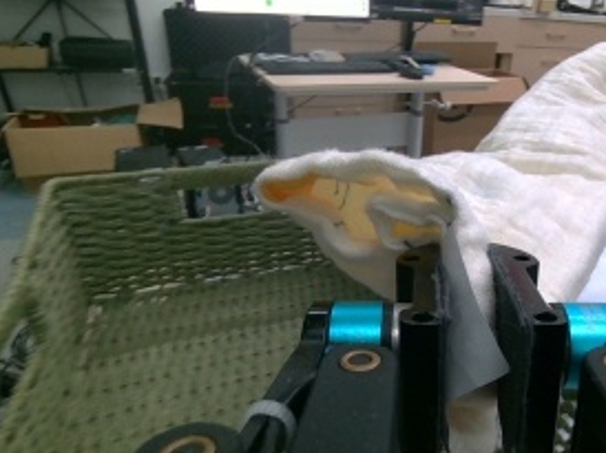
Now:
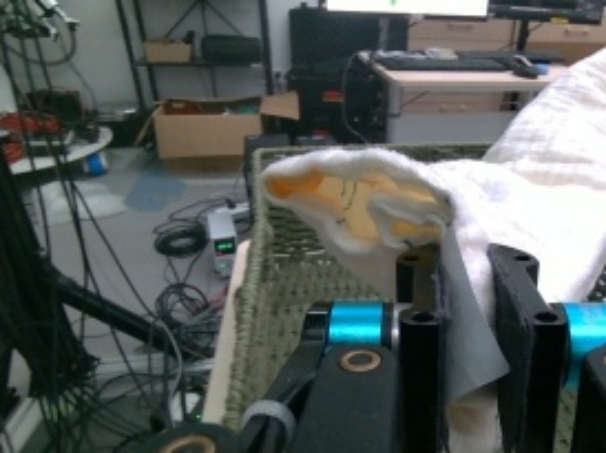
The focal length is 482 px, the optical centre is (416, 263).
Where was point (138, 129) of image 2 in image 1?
out of view
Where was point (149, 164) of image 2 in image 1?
[6, 185]
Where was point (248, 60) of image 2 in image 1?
[119, 65]
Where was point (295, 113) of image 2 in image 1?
[178, 122]
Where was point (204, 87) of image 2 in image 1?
[68, 95]
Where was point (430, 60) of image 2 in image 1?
[314, 63]
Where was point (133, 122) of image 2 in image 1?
out of view
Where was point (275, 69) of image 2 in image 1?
[153, 74]
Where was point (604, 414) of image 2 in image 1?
on the gripper
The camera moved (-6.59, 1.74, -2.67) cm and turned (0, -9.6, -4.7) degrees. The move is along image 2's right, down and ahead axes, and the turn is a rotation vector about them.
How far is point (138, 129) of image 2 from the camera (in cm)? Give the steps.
Match in image 1: out of view, so can't triangulate
Depth: about 269.0 cm
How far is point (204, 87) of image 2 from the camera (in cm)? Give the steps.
Match in image 1: (68, 95)
Lens distortion: small
Without the rotation = (68, 95) rotated by (0, 9.6, 4.7) degrees = (191, 89)
Disparity in x = 191 - 204 = -13 px
Pixels from centre = 191 - 416 = -225 px
Depth = (focal length * move right - pixels from centre * move ahead) / disparity = (482 * (-6.59) - (-225) * (-2.67)) / (-13) = (-3176.38 - 600.75) / (-13) = -3777.13 / (-13) = 290.5 cm
